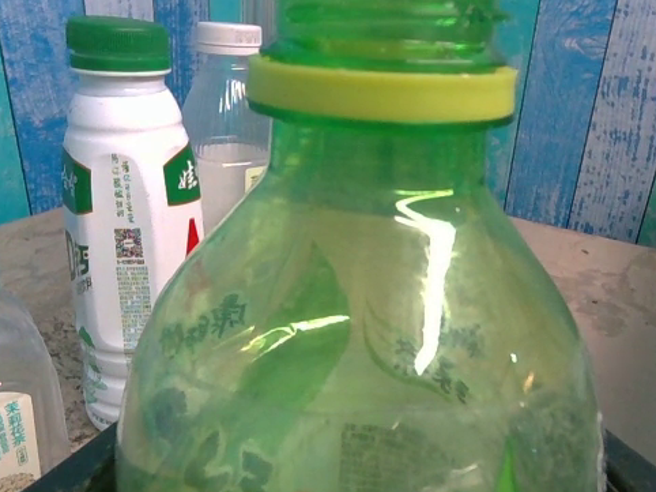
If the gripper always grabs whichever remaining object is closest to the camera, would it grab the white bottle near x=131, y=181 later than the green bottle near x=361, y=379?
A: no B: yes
B

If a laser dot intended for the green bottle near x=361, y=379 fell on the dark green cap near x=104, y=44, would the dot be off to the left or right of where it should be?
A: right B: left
B

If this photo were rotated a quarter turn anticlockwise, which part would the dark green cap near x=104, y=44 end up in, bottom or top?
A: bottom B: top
A

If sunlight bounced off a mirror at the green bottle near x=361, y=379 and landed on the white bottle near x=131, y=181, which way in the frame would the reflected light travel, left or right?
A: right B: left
B

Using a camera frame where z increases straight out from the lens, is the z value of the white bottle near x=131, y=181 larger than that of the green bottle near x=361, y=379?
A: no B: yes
B

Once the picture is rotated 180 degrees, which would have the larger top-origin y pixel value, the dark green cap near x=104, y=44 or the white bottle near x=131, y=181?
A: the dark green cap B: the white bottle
A

